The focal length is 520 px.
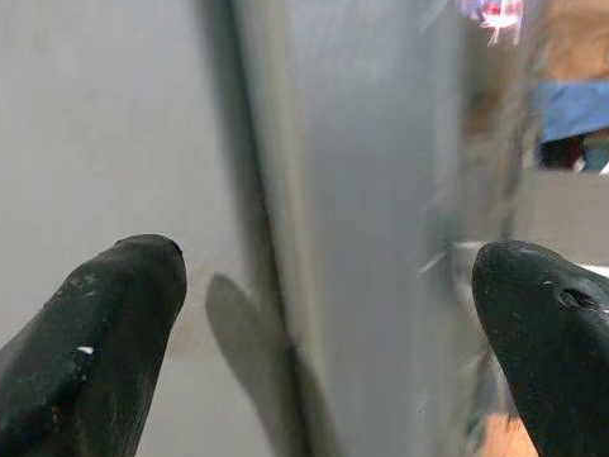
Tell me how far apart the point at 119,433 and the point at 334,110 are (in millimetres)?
66

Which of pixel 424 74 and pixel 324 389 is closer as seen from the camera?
pixel 424 74

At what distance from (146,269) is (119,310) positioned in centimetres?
1.3

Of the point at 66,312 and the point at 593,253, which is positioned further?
the point at 593,253

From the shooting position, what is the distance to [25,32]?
0.329 ft

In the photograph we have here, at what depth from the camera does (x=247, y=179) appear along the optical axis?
0.364 feet

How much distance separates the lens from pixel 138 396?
0.08 m

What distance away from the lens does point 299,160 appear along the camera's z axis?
0.341ft

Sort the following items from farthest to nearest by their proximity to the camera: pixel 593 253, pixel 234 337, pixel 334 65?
pixel 593 253 > pixel 234 337 > pixel 334 65

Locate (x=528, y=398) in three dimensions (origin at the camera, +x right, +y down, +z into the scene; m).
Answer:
(0.035, 0.026, 0.079)

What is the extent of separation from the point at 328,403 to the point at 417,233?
0.180 ft

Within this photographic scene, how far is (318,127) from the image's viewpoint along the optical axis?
0.327 ft

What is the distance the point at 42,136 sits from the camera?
11.1 cm

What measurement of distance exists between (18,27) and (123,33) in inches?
0.84

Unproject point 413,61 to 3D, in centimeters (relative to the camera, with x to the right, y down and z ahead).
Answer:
(2.0, -3.1, 9.6)

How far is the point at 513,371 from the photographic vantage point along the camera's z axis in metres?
0.09

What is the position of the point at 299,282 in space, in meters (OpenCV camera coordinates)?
(-0.001, 0.013, 0.120)

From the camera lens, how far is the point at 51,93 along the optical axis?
106 mm

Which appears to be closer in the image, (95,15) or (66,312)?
(66,312)

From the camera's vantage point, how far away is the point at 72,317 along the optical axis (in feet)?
0.22

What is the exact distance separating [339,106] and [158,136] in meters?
0.04

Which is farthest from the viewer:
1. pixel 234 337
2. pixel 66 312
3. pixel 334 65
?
pixel 234 337

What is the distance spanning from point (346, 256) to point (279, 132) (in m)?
0.03
